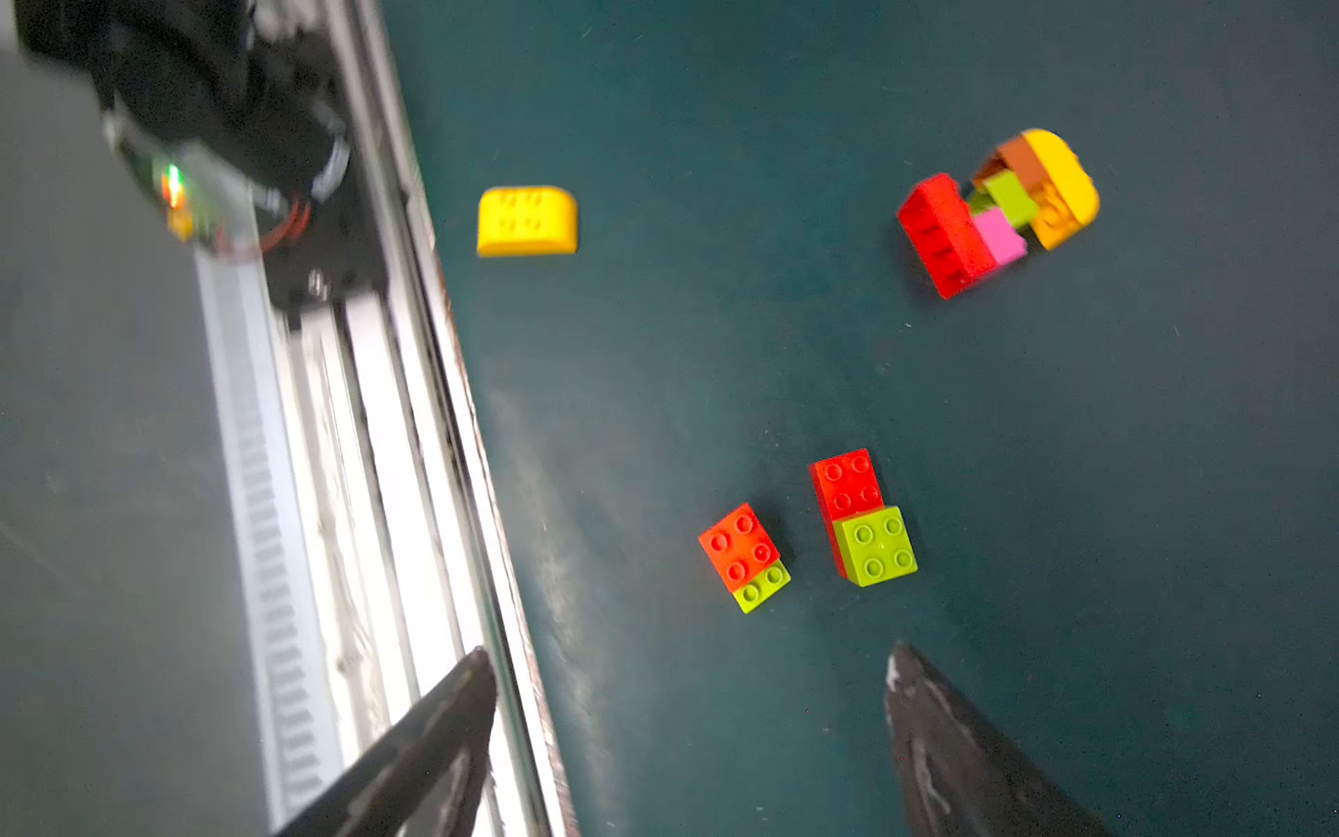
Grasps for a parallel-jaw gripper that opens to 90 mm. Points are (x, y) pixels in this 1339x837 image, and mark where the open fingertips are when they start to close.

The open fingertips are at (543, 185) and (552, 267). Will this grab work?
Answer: Yes

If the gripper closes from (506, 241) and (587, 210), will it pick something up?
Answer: No

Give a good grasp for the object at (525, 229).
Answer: [[532, 179], [534, 276]]

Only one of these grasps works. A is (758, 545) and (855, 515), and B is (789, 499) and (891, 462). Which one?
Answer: B

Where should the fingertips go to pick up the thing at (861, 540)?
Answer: [[806, 526], [893, 501]]

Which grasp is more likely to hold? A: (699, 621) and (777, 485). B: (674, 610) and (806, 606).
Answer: A

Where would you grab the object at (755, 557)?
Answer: [[702, 585], [779, 527]]

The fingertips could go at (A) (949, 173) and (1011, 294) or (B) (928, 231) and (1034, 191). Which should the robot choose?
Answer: A

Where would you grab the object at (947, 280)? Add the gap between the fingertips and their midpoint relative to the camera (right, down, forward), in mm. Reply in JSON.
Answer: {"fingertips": [[953, 167], [1018, 280]], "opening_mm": 84, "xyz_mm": [208, -120, 316]}

